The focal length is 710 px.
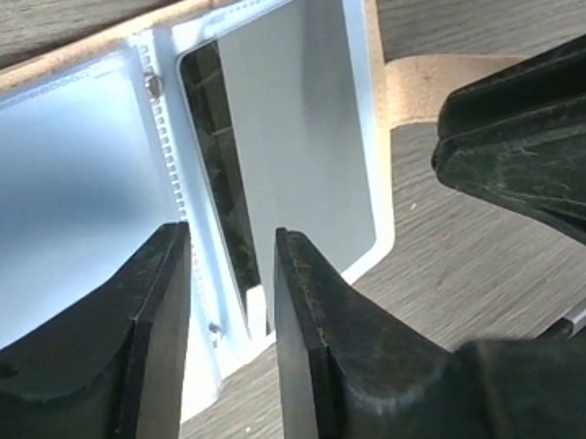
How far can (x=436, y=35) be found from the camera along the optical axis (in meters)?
0.230

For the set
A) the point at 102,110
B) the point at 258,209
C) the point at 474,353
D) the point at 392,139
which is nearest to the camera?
the point at 474,353

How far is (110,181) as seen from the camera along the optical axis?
5.89 inches

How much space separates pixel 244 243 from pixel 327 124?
4.1 cm

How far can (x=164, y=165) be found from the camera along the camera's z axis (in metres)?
0.159

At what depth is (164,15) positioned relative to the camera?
0.151m

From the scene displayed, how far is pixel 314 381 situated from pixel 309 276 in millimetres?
41

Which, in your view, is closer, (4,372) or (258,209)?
(4,372)

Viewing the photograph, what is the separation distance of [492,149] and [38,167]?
10.0cm

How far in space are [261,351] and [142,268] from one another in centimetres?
9.3

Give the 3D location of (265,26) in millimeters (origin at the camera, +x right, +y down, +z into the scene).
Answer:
(-7, -47, 170)

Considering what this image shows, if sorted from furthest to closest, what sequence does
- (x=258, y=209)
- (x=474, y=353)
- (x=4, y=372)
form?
1. (x=258, y=209)
2. (x=4, y=372)
3. (x=474, y=353)

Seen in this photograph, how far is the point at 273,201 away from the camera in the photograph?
0.188 m

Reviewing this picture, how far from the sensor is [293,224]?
197 mm

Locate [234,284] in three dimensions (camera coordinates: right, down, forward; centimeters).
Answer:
(-1.6, 1.7, 18.7)

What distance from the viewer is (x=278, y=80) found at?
177 mm

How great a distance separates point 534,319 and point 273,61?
23.5 cm

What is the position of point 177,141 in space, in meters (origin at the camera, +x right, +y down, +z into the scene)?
(-0.027, -0.018, 0.160)

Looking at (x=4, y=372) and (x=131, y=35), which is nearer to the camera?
(x=4, y=372)

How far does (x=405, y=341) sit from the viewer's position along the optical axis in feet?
0.292

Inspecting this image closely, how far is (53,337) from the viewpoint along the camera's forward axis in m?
0.087

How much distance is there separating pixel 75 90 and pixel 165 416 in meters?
0.069

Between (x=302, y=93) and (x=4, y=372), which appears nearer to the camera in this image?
(x=4, y=372)
